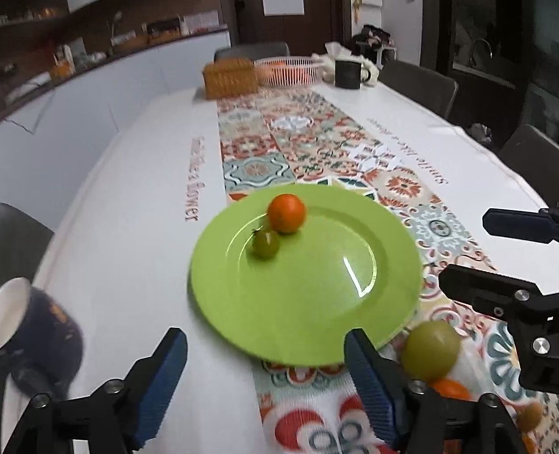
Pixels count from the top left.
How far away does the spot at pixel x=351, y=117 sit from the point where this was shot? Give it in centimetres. 58.5
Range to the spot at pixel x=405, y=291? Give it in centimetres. 21.8
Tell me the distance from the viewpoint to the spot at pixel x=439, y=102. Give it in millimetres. 656
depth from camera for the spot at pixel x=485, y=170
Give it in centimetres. 42.5
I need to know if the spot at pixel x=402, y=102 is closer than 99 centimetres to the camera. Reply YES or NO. YES
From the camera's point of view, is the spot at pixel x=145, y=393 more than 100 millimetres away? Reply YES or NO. NO
